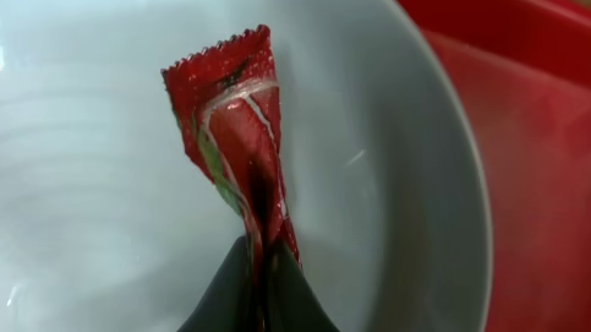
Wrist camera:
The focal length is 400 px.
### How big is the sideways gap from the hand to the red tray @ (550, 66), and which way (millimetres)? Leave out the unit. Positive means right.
79

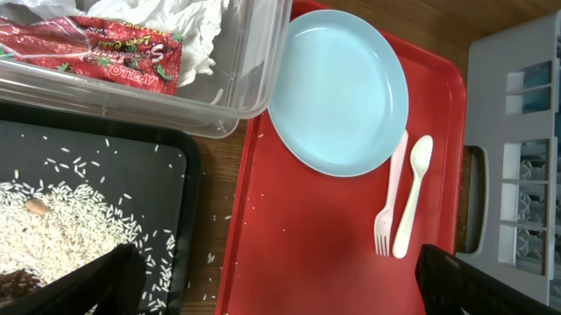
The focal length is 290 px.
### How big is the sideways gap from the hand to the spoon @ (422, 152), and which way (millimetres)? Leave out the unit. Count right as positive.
180

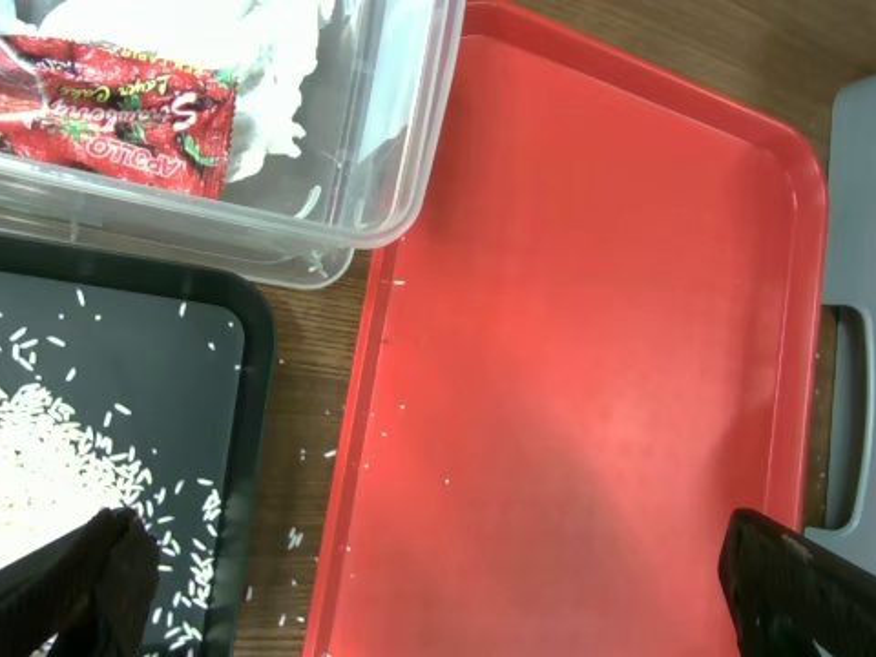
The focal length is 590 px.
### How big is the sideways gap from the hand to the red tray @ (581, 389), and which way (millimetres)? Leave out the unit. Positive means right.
80

